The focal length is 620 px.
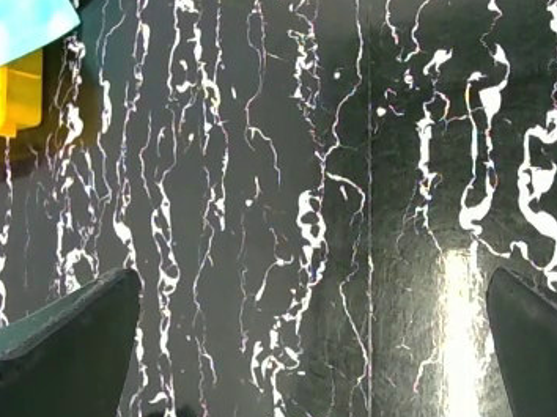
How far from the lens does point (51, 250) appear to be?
26.37 inches

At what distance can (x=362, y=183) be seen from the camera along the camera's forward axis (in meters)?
0.445

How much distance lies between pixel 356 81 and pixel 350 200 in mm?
89

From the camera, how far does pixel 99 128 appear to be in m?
0.630

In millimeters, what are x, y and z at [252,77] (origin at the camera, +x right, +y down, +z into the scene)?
(-21, -108, 513)

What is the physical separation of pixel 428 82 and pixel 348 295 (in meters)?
0.161

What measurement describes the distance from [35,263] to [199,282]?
0.246 metres

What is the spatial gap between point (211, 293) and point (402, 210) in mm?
189

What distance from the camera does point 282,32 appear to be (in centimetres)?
49.7

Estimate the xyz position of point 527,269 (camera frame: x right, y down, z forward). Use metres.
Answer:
(0.154, 0.038, 0.371)

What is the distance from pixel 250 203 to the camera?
0.507 meters

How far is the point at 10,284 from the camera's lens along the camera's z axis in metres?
0.714

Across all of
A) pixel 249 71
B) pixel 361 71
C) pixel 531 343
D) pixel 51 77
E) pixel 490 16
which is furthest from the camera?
pixel 51 77

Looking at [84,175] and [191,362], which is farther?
[84,175]

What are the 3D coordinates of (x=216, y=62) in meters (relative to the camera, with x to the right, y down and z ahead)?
(-0.053, -0.127, 0.539)

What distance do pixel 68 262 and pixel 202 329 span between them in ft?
0.648

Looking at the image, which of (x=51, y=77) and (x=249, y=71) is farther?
(x=51, y=77)

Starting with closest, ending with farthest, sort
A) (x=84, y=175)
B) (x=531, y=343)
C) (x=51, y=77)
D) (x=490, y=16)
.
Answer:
1. (x=531, y=343)
2. (x=490, y=16)
3. (x=84, y=175)
4. (x=51, y=77)

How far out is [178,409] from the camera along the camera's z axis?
54.5cm

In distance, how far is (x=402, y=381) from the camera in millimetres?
419

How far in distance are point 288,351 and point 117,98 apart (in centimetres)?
30.9

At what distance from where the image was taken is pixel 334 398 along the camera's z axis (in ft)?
1.479

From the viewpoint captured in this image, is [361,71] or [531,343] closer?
[531,343]
